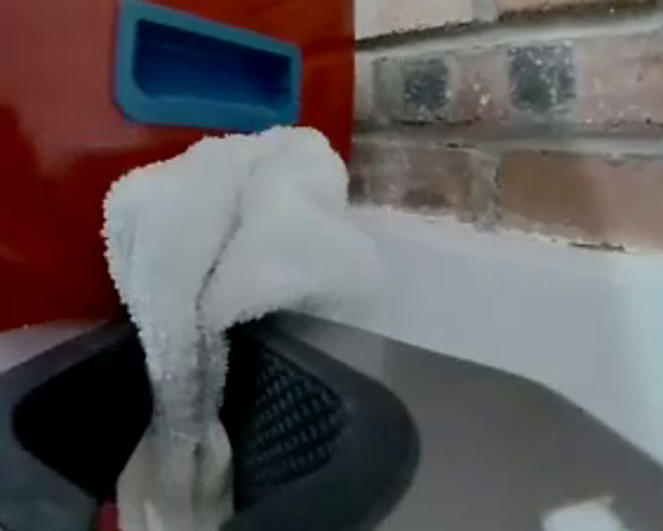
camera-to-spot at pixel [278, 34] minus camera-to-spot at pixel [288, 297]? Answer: By about 0.028 meters.
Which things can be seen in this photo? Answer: White cloth, blue recessed handle, red surface, brick wall, dark gripper
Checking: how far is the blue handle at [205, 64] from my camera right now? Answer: Depth: 0.100 meters.
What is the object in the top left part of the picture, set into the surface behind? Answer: It is a blue recessed handle on a red surface.
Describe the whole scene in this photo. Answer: A fluffy white cloth hangs down into the opening of a dark gripper in the foreground. Behind it is a glossy red surface with a blue recessed handle. A brick wall with a pale surface below it is on the right.
